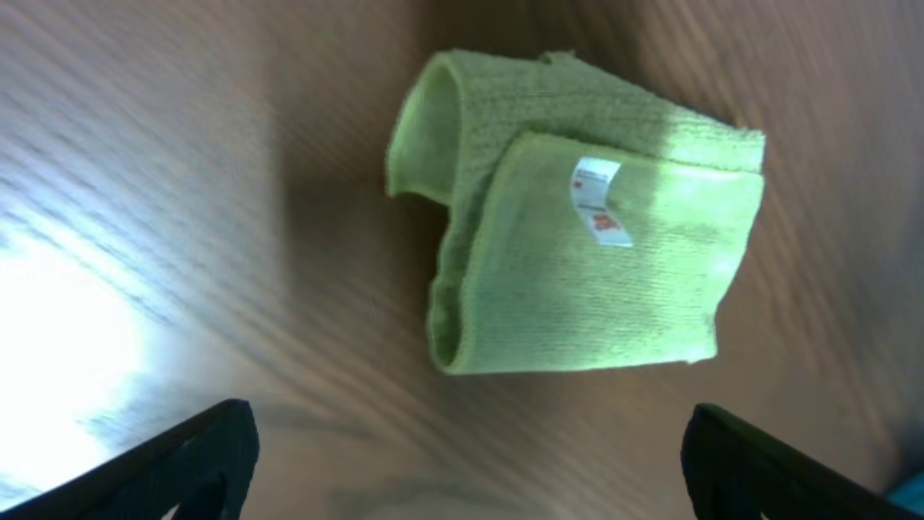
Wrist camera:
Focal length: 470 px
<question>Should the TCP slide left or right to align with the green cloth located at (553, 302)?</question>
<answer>Right</answer>
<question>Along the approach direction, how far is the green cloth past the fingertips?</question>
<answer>0.088 m</answer>
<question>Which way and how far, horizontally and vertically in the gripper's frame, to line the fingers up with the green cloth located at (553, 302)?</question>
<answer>Right 0.035 m, down 0.024 m</answer>
